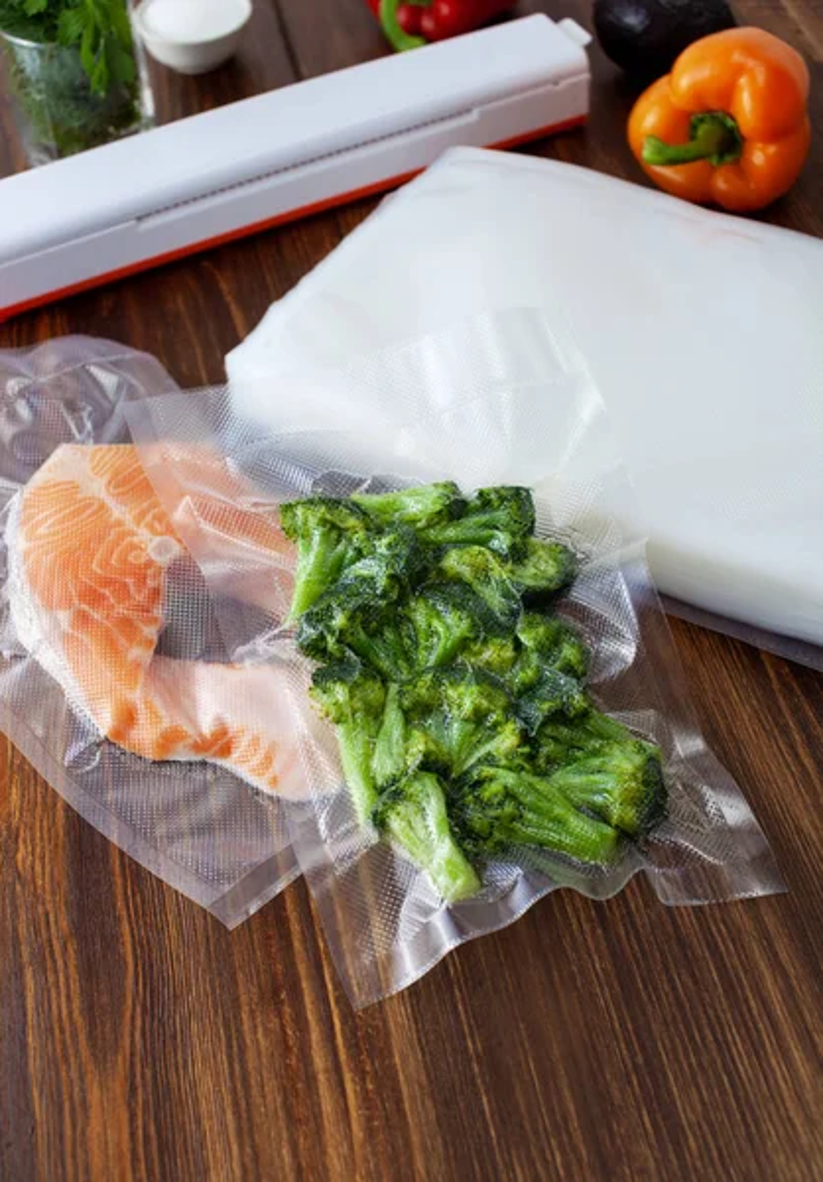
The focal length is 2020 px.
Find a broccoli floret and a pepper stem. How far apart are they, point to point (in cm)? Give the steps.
Broccoli floret: at (526, 818), depth ≈ 65.6 cm
Pepper stem: at (699, 142), depth ≈ 87.6 cm
Gap across the image ≈ 28.3 cm
Depth gap = 87.6 − 65.6 = 22.0 cm
Straight-line distance = √(gap across the image² + depth gap²) = √(28.3² + 22.0²) = 35.8 cm
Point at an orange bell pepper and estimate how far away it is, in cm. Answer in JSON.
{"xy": [727, 121], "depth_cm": 87.6}
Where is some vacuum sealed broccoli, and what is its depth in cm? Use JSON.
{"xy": [463, 680], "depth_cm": 67.1}
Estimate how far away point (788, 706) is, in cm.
73.3
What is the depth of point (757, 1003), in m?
0.662
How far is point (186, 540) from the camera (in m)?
0.740
